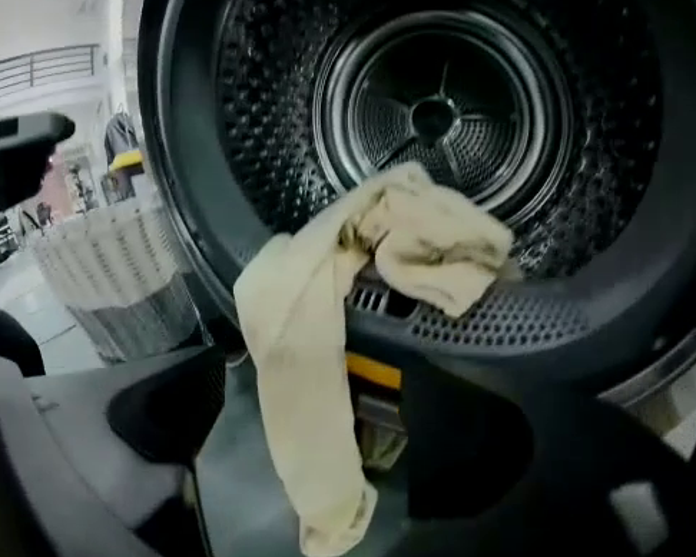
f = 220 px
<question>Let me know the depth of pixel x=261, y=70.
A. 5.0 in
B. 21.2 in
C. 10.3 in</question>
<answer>C. 10.3 in</answer>
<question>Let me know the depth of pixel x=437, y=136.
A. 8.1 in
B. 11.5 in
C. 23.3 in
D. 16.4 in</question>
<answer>D. 16.4 in</answer>
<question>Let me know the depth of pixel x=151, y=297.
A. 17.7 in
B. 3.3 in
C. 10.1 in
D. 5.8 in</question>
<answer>C. 10.1 in</answer>
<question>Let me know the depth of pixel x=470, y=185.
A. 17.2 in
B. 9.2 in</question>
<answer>A. 17.2 in</answer>
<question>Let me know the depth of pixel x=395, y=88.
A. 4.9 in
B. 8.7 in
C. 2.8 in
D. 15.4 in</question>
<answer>D. 15.4 in</answer>
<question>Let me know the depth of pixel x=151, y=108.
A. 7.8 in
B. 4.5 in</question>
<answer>B. 4.5 in</answer>
